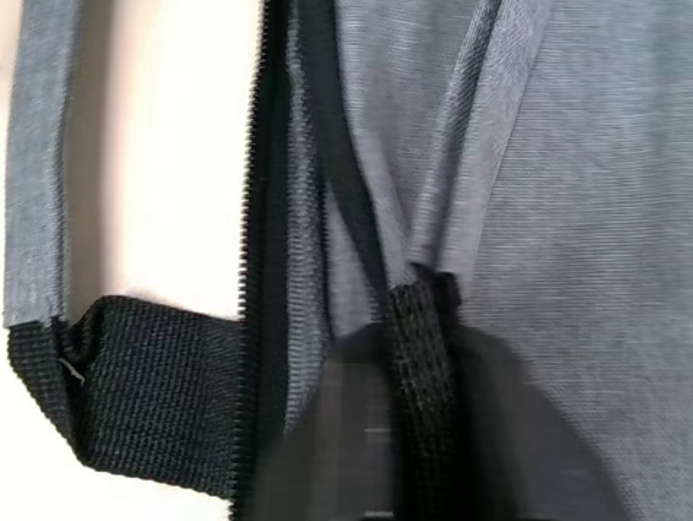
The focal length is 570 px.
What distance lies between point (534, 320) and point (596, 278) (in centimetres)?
1.7

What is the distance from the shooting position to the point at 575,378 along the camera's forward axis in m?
0.110

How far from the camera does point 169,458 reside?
0.378 feet

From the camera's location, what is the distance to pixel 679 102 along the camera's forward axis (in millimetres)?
127

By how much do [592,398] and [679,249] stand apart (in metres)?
0.037

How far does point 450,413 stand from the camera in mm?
74

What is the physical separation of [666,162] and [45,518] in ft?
0.501

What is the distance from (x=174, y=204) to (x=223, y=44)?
40mm

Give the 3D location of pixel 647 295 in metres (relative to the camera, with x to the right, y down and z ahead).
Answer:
(0.063, 0.007, 0.116)

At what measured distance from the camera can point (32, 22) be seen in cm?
14.7

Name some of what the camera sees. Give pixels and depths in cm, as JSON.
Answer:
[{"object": "black strap", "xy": [421, 366], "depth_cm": 7.0}]

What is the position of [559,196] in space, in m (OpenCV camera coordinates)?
(0.044, -0.013, 0.118)

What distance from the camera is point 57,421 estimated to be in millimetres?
116

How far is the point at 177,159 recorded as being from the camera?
0.124 meters

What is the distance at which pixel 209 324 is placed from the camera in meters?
0.123
